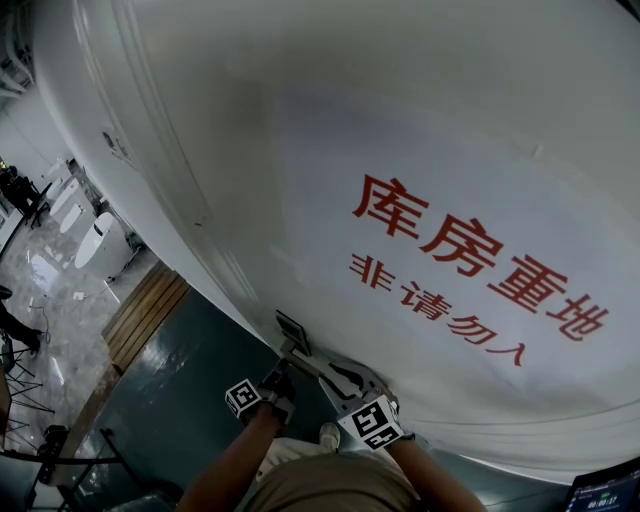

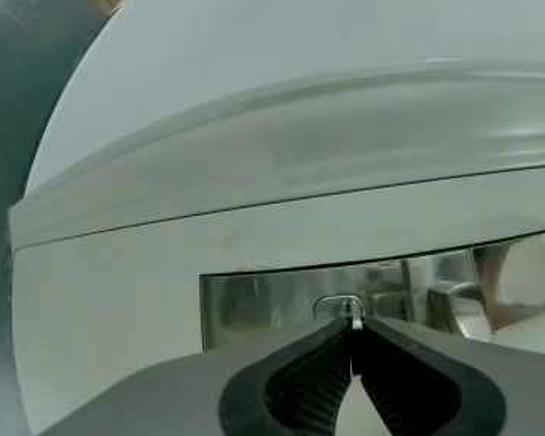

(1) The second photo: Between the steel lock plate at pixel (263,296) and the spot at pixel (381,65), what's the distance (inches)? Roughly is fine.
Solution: about 9 in
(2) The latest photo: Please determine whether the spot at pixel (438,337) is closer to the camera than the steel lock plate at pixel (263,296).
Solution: yes
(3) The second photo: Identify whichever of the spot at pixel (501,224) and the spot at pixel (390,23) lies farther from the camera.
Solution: the spot at pixel (390,23)
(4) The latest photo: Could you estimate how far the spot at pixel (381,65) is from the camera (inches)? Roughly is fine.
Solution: about 7 in
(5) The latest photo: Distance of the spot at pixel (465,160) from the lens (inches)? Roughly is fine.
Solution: about 5 in
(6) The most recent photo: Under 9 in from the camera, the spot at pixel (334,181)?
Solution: yes
